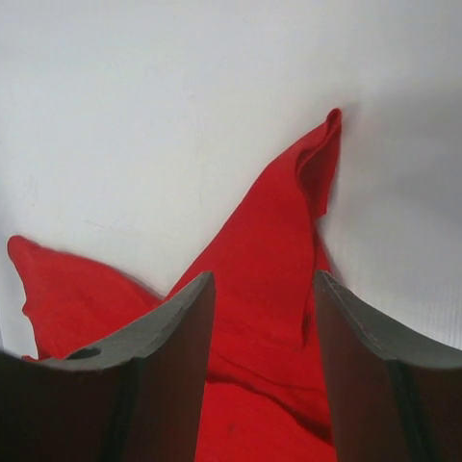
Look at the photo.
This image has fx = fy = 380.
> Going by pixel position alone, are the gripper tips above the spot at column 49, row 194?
No.
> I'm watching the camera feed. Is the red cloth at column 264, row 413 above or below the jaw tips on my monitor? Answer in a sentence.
The red cloth at column 264, row 413 appears below the jaw tips in the photo.
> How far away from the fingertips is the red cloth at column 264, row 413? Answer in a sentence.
Measured at the fingertips, my distance to the red cloth at column 264, row 413 is 159 mm.
